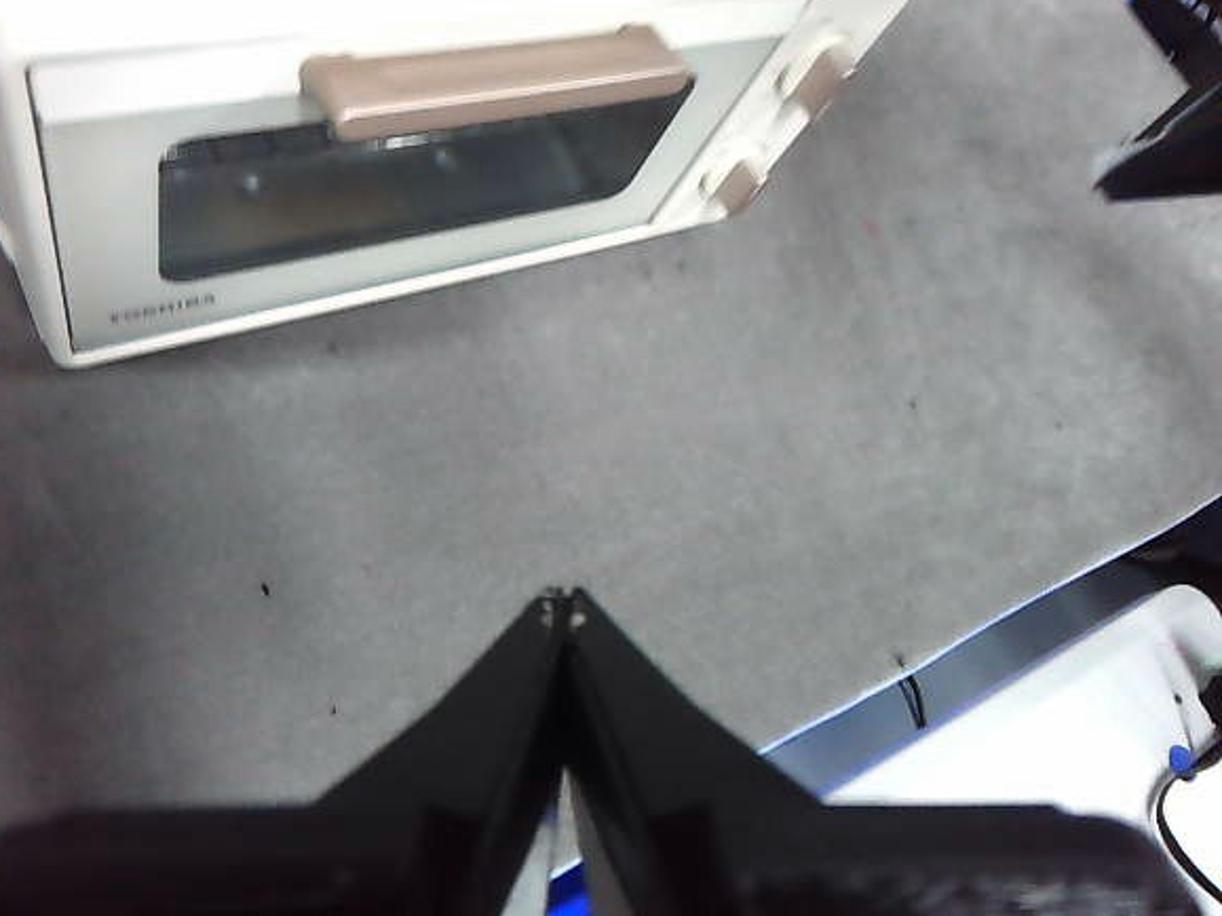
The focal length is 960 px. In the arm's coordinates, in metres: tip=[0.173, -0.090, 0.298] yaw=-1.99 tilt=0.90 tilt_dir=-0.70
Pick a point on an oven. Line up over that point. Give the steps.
Oven: at (125, 15)
Where the gripper would land: (317, 849)
Offset right in the picture: about -0.093 m
Offset up in the picture: about 0.186 m
Picture right, in the arm's axes = (cos(yaw), sin(yaw)) = (cos(-1.99), sin(-1.99)) = (-0.407, -0.913)
Picture up, in the arm's axes = (-sin(yaw), cos(yaw)) = (0.913, -0.407)
Move = offset right * picture right + offset up * picture up = -0.093 * (-0.407, -0.913) + 0.186 * (0.913, -0.407) = (0.208, 0.009) m
Goal = tip + move = (0.173, -0.090) + (0.208, 0.009) = (0.381, -0.081) m
Distance to move = sqrt(0.208^2 + 0.009^2) = 0.208 m
Lined up before the move (within 0.02 m)? 0.208 >= 0.02, so no
